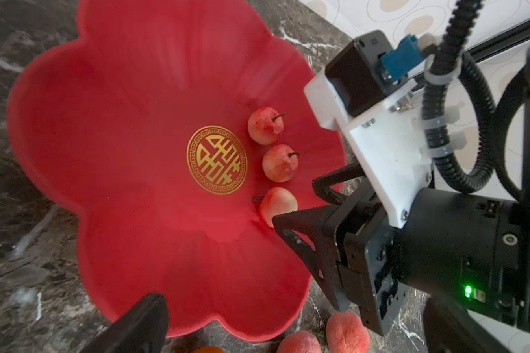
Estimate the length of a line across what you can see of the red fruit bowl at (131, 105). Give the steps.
Physical span ≈ 22.2 cm
Edge pixels: (7, 108), (316, 197)
Span in the image = √((316 − 7)² + (197 − 108)²) = 322 px
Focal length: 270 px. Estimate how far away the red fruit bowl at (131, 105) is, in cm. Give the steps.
Depth = focal length × physical span / span in the image = 270 × 22.2 / 322 = 18.6 cm
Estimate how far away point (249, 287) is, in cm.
19.0
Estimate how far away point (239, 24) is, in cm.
24.7
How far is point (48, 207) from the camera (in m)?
0.152
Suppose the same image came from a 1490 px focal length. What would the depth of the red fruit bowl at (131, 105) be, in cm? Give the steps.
Depth = focal length × physical span / span in the image = 1490 × 22.2 / 322 = 102.7 cm
